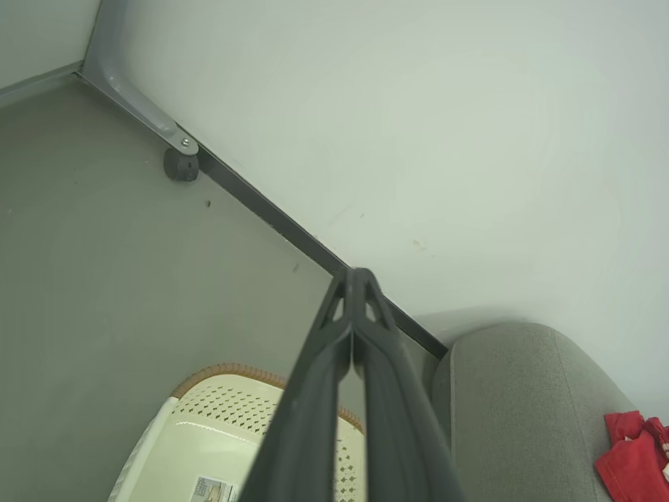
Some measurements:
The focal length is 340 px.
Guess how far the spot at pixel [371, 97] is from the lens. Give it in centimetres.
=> 52.2 centimetres
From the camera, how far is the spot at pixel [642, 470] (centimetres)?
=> 40.4 centimetres
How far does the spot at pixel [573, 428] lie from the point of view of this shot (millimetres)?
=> 484 millimetres
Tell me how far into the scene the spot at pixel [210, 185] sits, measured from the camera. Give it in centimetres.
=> 67.7 centimetres
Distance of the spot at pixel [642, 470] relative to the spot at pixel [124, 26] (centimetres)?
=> 100.7 centimetres
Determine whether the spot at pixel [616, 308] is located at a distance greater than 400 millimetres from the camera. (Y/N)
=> Y
